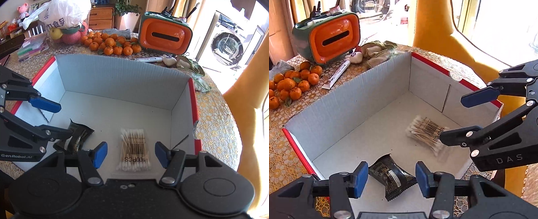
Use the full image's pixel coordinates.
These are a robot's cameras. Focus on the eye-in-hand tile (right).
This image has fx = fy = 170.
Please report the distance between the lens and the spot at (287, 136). 18.1 centimetres
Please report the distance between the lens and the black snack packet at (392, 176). 23.0 centimetres
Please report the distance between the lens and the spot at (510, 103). 64.3 centimetres
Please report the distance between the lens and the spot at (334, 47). 46.3 centimetres
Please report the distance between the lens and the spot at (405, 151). 30.0 centimetres
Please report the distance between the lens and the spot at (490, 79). 65.8 centimetres
